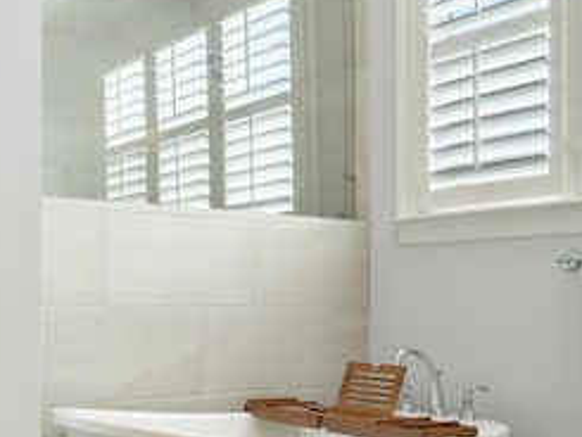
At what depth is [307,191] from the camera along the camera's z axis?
3.20 meters

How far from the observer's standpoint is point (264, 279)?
2.92 meters

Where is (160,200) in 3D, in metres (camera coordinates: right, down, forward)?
(-0.42, -0.06, 2.74)

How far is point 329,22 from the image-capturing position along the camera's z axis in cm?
336

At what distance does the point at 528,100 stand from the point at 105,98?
4.32 ft

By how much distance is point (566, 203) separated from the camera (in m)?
2.65

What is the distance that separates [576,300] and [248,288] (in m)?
0.99

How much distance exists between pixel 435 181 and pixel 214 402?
106 centimetres

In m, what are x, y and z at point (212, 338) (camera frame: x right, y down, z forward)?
(-0.26, 0.39, 2.74)

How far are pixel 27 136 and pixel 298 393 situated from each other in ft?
5.22

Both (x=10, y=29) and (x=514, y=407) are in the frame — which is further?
(x=514, y=407)

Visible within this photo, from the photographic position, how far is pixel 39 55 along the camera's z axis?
1.77m

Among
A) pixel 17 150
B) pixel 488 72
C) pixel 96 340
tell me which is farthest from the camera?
pixel 488 72

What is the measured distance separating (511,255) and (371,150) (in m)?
0.70

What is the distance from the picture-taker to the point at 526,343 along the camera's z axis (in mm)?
2744

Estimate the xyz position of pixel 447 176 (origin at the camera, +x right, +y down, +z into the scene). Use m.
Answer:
(0.51, -0.13, 3.01)

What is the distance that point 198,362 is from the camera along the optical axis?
269 centimetres

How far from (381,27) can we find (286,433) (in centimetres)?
152

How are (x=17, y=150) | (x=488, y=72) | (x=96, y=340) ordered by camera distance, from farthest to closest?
(x=488, y=72), (x=96, y=340), (x=17, y=150)

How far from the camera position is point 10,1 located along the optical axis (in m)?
1.72

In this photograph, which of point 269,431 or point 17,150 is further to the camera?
point 269,431

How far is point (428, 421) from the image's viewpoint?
94.1 inches

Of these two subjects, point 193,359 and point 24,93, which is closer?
point 24,93
